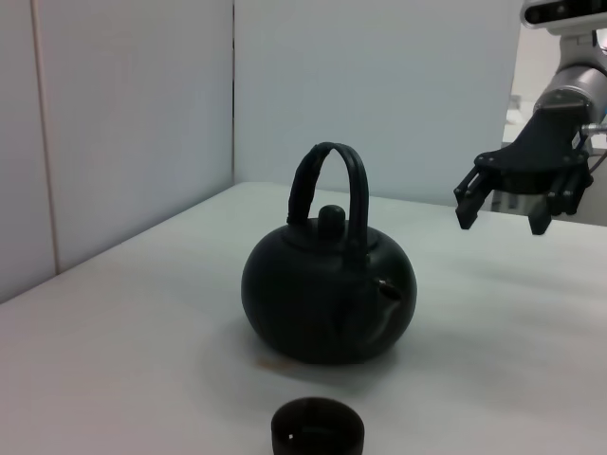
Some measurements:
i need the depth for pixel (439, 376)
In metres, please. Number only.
0.414
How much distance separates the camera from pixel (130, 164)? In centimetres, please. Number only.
66.1
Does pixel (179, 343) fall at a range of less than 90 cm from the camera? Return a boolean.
True
